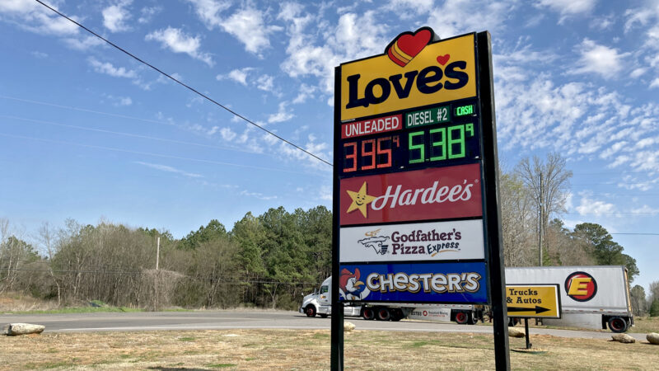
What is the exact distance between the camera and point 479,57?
24.1 feet

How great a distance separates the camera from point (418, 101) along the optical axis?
25.8 feet

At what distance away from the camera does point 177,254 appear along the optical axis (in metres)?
67.2

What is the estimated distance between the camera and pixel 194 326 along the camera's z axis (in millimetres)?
21172

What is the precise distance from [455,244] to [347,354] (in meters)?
6.45

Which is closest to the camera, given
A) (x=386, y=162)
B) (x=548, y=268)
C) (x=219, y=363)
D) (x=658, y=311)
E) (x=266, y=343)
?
(x=386, y=162)

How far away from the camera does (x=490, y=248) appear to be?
6.80 metres

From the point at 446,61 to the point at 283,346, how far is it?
9.98m

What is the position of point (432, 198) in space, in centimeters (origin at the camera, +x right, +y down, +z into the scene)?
(162, 20, 739)

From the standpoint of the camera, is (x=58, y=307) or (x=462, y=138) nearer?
(x=462, y=138)

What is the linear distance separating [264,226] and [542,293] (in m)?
63.0

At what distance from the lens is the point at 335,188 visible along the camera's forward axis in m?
8.48

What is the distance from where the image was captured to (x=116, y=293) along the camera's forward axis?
55.5 metres

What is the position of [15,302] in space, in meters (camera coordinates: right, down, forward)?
(-33.36, 12.37, 49.81)

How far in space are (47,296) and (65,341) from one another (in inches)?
1995

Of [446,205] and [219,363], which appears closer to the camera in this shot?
[446,205]

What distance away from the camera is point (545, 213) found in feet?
181

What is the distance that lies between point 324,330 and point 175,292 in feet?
153

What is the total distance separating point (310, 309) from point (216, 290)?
36922 millimetres

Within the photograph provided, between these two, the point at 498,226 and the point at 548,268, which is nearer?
the point at 498,226

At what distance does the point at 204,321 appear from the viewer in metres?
25.7

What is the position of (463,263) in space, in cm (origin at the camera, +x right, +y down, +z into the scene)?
(199, 116, 699)

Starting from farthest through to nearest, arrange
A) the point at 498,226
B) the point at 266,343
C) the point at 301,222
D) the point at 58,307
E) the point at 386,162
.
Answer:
the point at 301,222, the point at 58,307, the point at 266,343, the point at 386,162, the point at 498,226
